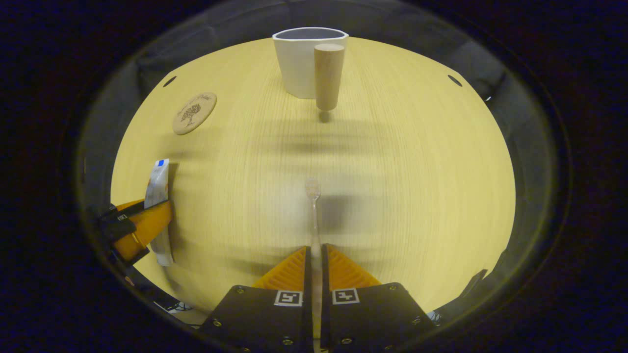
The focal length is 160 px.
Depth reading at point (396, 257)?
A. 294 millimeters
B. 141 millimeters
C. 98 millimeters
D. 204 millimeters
B
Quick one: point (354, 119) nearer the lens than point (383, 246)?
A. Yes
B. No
B
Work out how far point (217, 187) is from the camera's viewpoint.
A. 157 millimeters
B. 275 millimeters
A
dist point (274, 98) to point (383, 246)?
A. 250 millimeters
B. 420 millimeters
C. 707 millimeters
A
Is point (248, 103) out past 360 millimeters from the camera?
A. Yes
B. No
B
